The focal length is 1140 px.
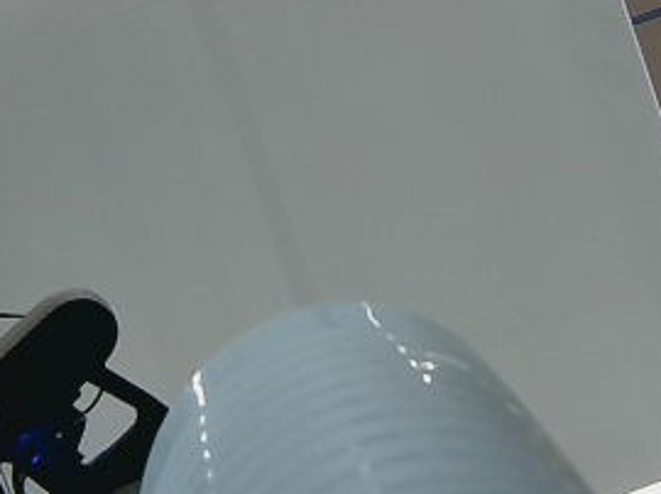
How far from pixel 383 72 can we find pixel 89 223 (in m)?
0.736

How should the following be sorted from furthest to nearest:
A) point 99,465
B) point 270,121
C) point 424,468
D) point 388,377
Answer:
1. point 270,121
2. point 99,465
3. point 388,377
4. point 424,468

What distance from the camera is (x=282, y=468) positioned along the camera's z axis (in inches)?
5.66

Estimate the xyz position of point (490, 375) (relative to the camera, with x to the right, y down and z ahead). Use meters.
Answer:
(0.024, 0.019, 0.170)

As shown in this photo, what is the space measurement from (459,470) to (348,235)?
7.940 ft

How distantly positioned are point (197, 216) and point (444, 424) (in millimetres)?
2420

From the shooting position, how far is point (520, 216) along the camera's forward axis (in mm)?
2546

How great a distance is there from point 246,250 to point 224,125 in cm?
28.4

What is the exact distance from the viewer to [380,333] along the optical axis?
0.171m

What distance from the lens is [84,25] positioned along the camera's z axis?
8.106 feet

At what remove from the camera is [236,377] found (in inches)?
6.81

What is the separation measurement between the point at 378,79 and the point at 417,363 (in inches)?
93.20

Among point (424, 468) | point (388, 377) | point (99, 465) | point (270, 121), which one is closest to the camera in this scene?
point (424, 468)

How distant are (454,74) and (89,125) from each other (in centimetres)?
81.3

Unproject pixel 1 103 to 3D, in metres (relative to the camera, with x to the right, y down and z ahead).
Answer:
(-0.725, -0.316, 2.499)

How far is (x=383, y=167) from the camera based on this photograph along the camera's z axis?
2528 millimetres

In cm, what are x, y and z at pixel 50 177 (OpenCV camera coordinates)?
(-62.3, -15.5, 252.7)

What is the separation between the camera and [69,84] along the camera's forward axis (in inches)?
98.10

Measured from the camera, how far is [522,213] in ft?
8.351

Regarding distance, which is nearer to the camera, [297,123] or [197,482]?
[197,482]

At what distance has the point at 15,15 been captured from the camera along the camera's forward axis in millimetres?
2466

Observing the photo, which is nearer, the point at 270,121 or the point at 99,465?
the point at 99,465

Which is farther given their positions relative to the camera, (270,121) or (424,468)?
(270,121)
